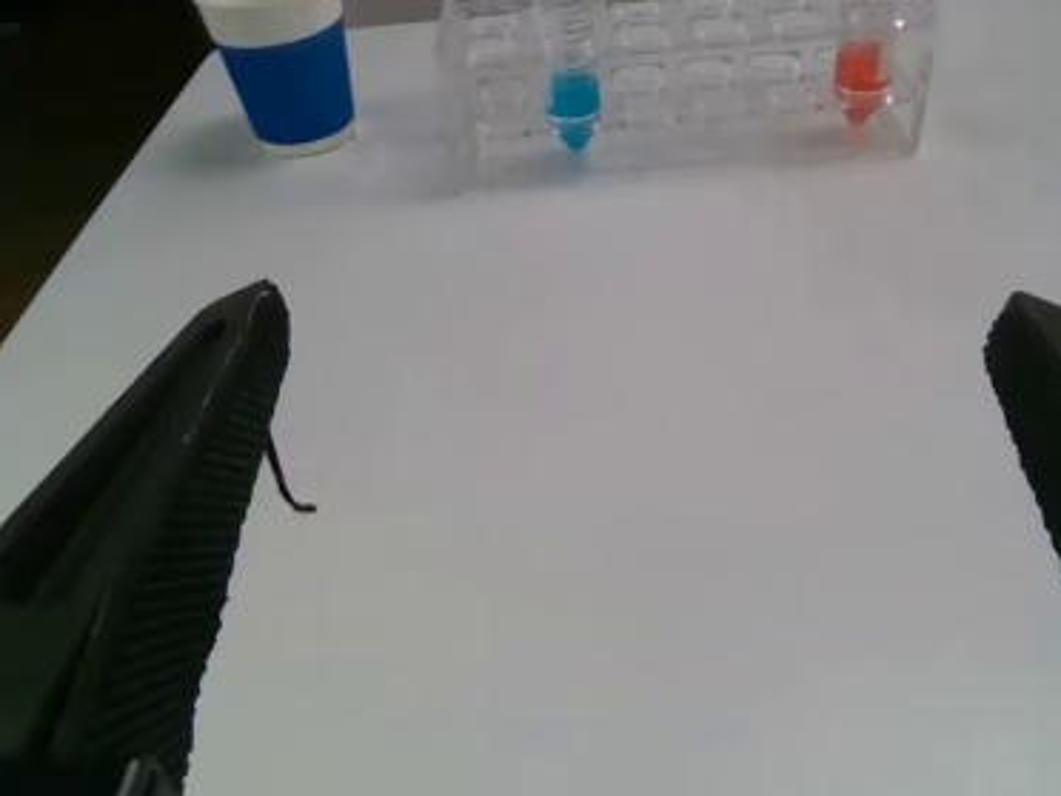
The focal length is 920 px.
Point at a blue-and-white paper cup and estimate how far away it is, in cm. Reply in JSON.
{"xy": [292, 112], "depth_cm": 50.6}
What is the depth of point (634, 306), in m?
0.394
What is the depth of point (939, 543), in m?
0.290
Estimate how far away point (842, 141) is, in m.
0.474
